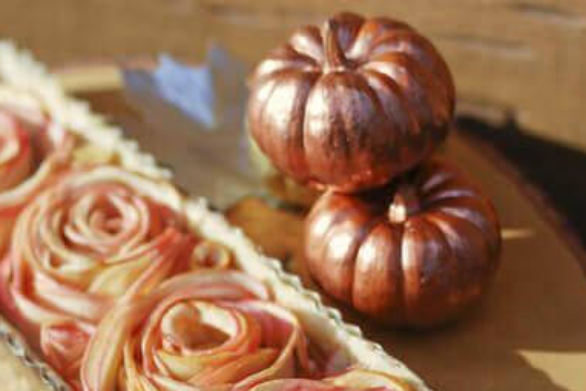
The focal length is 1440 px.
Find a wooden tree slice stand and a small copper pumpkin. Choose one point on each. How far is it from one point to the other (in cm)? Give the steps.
Wooden tree slice stand: pixel (480, 359), depth: about 62.3 cm
Small copper pumpkin: pixel (350, 103), depth: about 61.3 cm
Offset across the image: about 12.3 cm
Depth offset = 62.3 - 61.3 = 1.0 cm
Total distance = sqrt(offset across the image^2 + depth offset^2) = sqrt(12.3^2 + 1.0^2) = 12.3 cm
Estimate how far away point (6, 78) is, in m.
0.771
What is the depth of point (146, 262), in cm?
63.9
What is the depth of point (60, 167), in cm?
70.3
